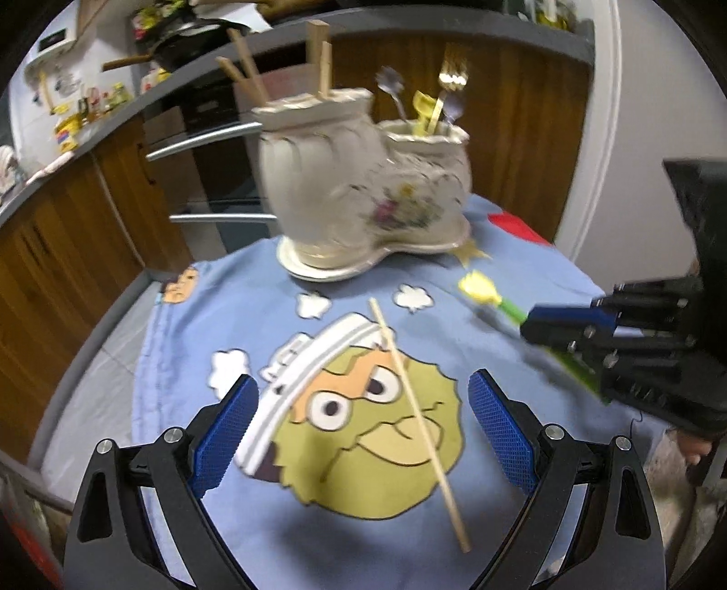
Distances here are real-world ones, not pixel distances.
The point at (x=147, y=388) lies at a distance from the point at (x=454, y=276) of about 28 cm.
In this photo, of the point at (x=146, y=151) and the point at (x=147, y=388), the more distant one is the point at (x=146, y=151).
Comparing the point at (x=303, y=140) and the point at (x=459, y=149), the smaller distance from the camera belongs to the point at (x=303, y=140).
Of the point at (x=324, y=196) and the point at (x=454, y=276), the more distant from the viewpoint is the point at (x=454, y=276).
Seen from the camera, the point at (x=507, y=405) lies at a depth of 8 cm.
